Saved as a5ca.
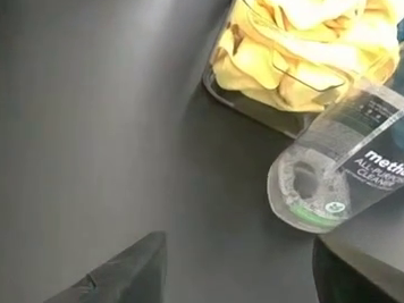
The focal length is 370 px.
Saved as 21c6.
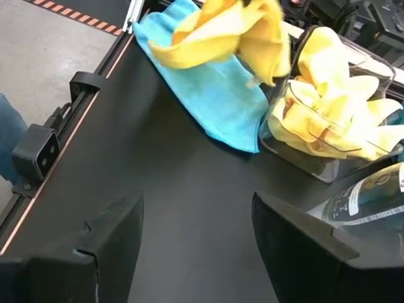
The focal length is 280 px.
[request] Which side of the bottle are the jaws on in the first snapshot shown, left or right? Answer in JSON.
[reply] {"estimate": "left"}
